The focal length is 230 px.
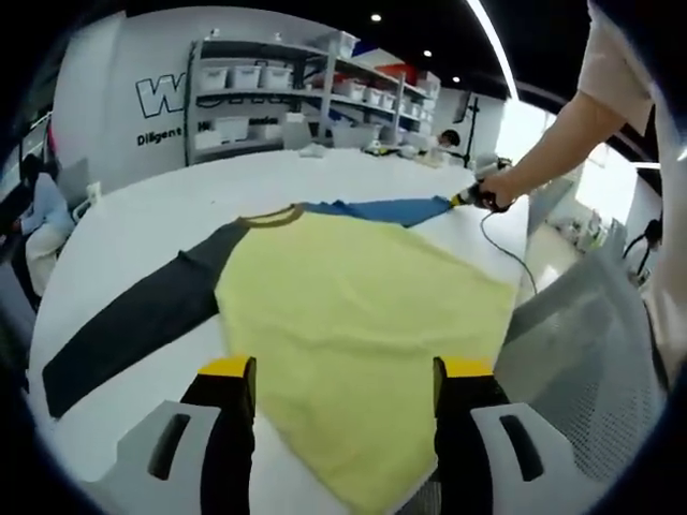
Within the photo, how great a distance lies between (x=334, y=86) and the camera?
2492 millimetres

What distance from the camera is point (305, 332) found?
0.211 m

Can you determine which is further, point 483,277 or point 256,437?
point 483,277

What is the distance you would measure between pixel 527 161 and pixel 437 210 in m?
0.275

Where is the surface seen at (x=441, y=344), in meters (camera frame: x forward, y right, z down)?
(0.213, 0.098, 0.093)

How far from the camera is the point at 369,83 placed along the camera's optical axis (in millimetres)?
3008

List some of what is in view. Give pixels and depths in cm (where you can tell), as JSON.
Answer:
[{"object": "blue sleeve", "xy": [376, 209], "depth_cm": 49.5}, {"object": "dark sleeve", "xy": [134, 322]}, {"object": "shirt", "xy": [354, 311], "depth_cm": 24.3}]

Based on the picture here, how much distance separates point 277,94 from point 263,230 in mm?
2803

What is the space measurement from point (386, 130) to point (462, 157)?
6.202 ft

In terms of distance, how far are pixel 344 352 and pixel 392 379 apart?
0.168 feet

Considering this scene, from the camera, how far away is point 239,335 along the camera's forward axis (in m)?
0.191

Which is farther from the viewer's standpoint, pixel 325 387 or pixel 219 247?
pixel 219 247

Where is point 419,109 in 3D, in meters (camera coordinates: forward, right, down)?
(3.496, 1.337, -2.759)

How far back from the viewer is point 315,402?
0.152 metres

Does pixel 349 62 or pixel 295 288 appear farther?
pixel 349 62

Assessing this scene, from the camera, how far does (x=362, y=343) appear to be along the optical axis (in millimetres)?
208

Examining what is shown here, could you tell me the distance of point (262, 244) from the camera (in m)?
0.327

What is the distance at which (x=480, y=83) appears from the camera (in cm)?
357.1
